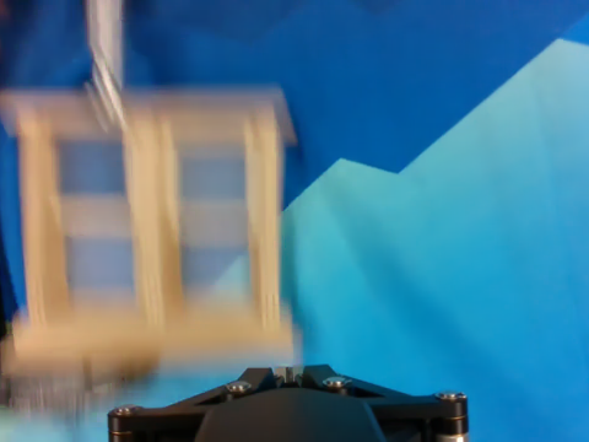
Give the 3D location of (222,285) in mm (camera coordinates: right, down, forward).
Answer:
(-40, 36, 311)

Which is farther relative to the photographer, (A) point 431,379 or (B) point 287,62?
(A) point 431,379

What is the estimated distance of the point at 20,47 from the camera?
0.295 meters

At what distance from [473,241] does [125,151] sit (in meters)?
0.196

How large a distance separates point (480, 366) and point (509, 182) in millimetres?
106

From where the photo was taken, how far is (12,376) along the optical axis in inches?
12.77

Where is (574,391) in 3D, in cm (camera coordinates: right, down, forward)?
(16.0, 9.7, 31.6)

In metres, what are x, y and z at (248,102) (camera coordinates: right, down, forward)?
(-0.024, -0.063, 0.296)

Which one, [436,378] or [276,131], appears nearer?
[276,131]

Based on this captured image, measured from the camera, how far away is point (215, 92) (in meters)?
0.295

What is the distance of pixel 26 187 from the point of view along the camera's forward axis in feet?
0.985

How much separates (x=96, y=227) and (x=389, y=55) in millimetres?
184

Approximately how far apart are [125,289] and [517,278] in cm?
21.9

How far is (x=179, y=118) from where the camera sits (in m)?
0.295

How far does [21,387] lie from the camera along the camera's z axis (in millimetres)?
326

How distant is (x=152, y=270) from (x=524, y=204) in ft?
0.670

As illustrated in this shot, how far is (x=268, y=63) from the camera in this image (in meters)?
0.292

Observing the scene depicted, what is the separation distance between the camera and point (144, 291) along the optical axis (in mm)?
305

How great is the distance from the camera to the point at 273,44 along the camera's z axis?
0.952ft

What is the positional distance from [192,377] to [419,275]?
0.144 meters
